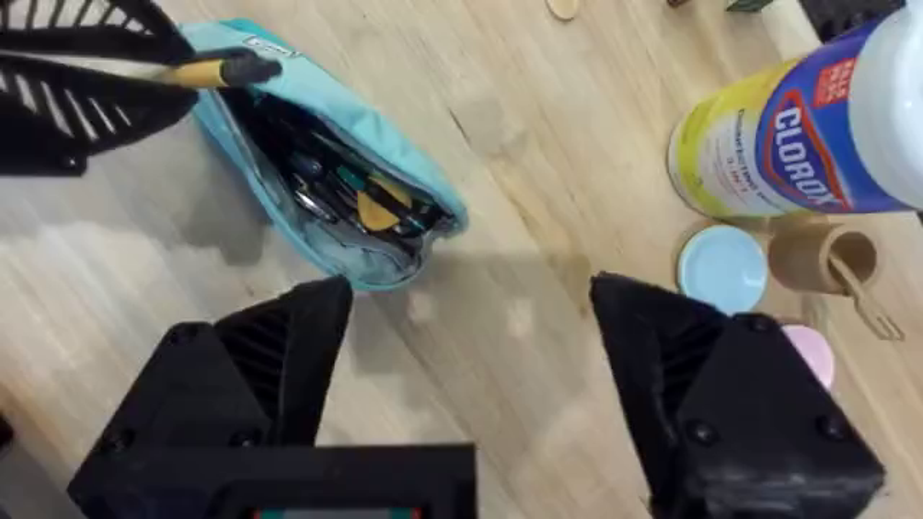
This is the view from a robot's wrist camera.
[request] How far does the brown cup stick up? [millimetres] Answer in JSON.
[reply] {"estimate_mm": 58}
